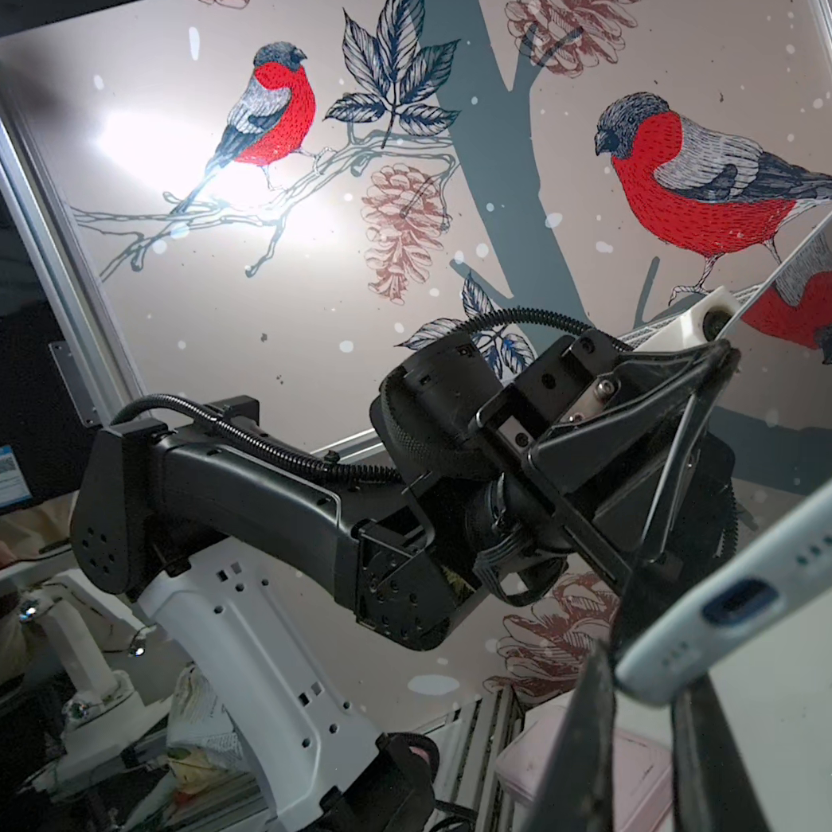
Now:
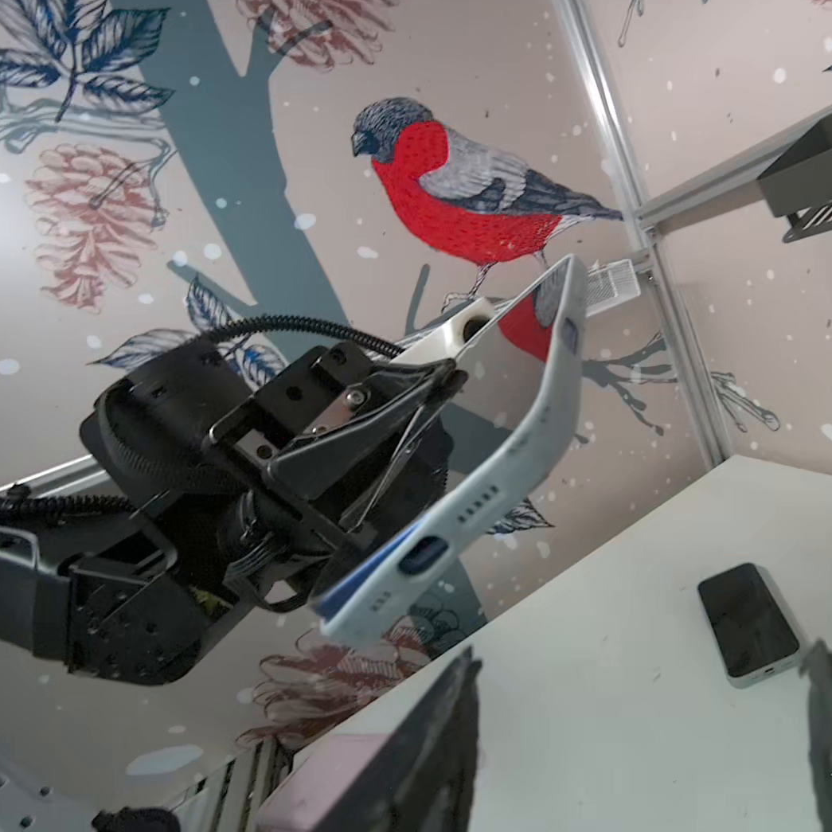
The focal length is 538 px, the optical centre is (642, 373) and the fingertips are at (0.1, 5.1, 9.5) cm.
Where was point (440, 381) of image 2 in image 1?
[716, 364]
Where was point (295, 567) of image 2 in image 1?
[533, 561]
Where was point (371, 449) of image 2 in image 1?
[630, 443]
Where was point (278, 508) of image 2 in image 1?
[531, 499]
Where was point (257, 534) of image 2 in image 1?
[507, 524]
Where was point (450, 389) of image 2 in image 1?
[724, 374]
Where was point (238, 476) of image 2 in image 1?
[497, 462]
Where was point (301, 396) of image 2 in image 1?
[554, 385]
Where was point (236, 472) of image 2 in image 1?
[495, 458]
